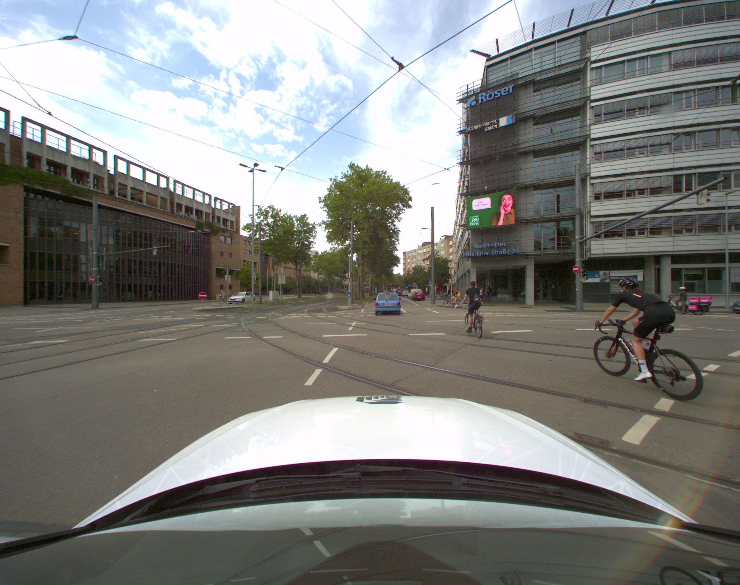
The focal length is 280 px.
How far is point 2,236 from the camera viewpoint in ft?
91.7

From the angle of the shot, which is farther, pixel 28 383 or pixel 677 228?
pixel 677 228

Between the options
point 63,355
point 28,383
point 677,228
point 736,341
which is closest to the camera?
point 28,383

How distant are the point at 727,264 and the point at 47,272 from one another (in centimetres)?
6388

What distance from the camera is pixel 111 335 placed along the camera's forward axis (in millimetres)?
10482

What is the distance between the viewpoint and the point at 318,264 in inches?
2562

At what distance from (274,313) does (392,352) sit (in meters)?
14.9

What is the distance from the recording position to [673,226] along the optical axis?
22010mm

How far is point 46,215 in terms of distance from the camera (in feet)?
101

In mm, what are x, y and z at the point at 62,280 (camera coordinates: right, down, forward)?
(-35788, -1233, 31707)

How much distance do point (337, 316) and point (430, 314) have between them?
6130mm

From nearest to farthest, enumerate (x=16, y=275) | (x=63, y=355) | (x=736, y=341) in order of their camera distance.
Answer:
(x=63, y=355), (x=736, y=341), (x=16, y=275)

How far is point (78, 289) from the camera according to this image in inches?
1287

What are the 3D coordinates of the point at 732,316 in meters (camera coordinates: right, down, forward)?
(20.37, 1.45, 15.79)

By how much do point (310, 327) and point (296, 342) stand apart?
11.2ft

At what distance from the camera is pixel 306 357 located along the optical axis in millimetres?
6626

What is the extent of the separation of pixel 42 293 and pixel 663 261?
6098cm

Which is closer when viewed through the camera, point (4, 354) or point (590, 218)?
point (4, 354)

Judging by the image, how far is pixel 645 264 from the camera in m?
24.0

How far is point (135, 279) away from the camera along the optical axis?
122ft

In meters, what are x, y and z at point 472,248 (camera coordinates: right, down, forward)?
(10.26, -4.40, 29.09)

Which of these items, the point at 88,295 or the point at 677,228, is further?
the point at 88,295

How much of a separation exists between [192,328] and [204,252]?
152 ft
